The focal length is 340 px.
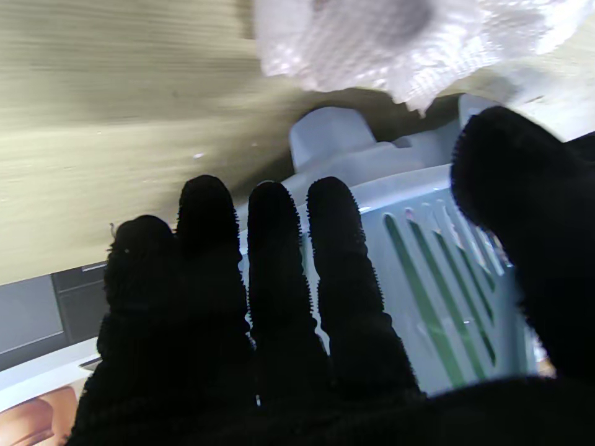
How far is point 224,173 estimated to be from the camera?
0.874 ft

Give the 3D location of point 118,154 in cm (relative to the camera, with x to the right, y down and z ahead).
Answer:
(-9.7, -3.7, 17.6)

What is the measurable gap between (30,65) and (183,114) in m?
0.067

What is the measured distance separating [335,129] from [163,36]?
0.116m

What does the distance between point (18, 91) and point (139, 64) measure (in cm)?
4.2

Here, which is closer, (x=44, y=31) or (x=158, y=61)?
(x=44, y=31)

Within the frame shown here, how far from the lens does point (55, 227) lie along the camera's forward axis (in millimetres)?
262

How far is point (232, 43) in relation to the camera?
122 mm

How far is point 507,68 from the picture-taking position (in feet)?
0.779

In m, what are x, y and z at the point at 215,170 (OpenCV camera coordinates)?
(-0.063, -0.040, 0.253)

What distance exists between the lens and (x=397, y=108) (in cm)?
25.0

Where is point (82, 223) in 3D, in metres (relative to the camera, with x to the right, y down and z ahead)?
(-0.181, 0.000, 0.269)

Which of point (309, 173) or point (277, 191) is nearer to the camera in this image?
point (277, 191)

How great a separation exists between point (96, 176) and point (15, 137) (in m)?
0.063

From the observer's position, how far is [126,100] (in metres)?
0.133

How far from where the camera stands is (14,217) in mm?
211

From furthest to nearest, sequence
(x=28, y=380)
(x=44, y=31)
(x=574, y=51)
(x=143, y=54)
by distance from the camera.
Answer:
(x=28, y=380) > (x=574, y=51) > (x=143, y=54) > (x=44, y=31)

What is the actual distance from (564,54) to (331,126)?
181 mm

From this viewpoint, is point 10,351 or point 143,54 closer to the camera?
point 143,54

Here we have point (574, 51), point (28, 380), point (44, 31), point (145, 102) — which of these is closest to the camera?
point (44, 31)

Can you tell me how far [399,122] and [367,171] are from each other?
0.114 metres

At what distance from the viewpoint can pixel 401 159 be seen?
0.219 metres

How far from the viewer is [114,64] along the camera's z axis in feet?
0.363
